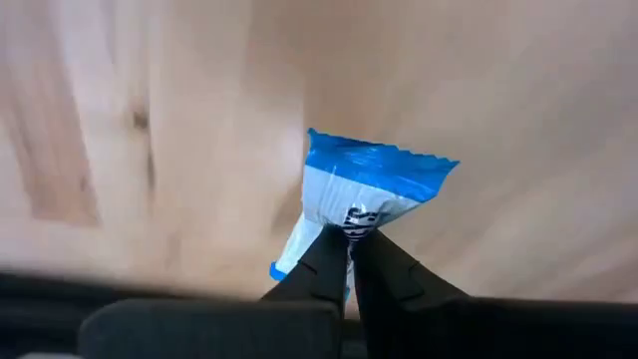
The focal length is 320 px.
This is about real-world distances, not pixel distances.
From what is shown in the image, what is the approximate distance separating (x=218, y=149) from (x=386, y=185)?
49 mm

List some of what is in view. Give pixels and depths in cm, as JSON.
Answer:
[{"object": "blue-and-white packet", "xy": [364, 189], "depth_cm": 8.4}]

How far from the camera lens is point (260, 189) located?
4.27 inches

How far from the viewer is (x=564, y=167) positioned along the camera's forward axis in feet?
0.335

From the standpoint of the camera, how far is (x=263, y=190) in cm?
10.9

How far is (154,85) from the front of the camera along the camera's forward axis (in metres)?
0.079

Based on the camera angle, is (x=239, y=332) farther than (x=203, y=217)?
No

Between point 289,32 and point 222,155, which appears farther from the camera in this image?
point 222,155

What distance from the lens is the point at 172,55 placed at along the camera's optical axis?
0.240 feet

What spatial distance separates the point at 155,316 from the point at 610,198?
14.6cm

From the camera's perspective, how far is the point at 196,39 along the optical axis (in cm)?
7.1

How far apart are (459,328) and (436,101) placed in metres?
0.060

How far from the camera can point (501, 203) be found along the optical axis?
11.6 cm

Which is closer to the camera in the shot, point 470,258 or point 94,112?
point 94,112

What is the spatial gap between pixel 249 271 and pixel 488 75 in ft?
0.412

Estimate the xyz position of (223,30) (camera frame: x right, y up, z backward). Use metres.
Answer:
(-0.021, 0.033, -0.069)

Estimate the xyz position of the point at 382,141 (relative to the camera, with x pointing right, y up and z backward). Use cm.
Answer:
(1.8, 1.2, -9.3)

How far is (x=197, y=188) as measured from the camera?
10.8 cm
